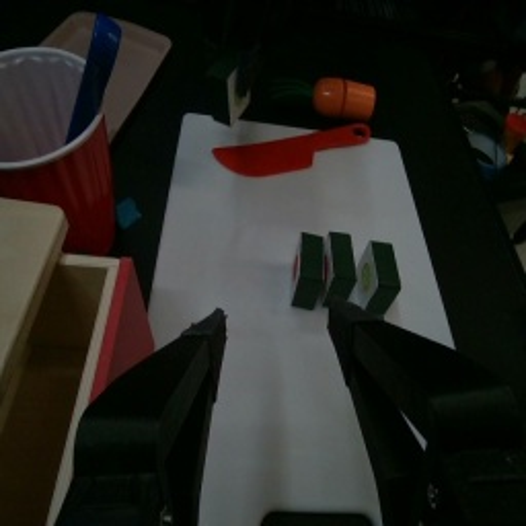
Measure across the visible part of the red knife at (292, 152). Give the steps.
Real size ≈ 3.4 cm
Edge pixels: (290, 138), (295, 169)
Apparent size = sqrt((295 - 290)^2 + (169 - 138)^2) = 31 px
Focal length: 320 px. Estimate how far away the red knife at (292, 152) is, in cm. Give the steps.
Depth = focal length * real size / apparent size = 320 * 3.4 / 31 = 35.1 cm
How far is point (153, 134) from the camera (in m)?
0.352
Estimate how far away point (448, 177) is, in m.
0.386
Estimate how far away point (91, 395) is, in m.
0.139
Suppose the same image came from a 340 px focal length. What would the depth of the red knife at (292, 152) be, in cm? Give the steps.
Depth = focal length * real size / apparent size = 340 * 3.4 / 31 = 37.3 cm
